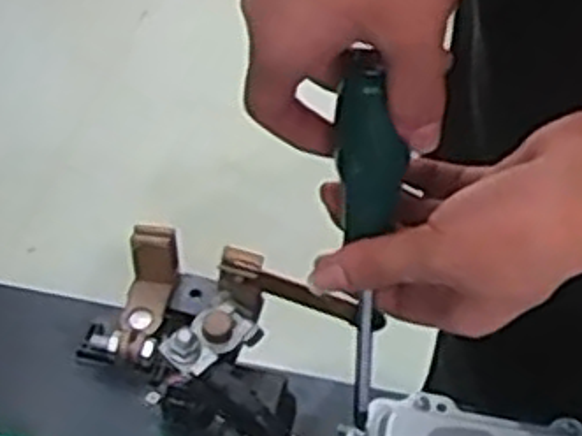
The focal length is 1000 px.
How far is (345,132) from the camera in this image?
396mm

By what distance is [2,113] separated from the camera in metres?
1.262

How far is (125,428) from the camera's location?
51.1cm

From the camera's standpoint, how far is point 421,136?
376 millimetres

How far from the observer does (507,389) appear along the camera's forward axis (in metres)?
0.723

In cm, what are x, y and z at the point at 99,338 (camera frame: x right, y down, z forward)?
(-10.3, 6.5, 53.0)

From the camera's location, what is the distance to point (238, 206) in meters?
1.107

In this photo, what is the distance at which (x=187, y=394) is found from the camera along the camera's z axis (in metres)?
0.493

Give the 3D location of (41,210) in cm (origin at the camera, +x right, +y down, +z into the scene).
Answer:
(-29.3, -0.9, 114.9)

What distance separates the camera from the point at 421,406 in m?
0.511

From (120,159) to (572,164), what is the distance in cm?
92.2

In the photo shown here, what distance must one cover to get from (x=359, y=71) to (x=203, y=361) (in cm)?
18.8

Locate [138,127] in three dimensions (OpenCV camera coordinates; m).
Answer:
(-0.201, -0.118, 1.296)

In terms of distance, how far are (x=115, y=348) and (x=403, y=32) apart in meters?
0.263

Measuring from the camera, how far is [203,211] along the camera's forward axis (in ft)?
3.637

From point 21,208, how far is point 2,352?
63.9 cm
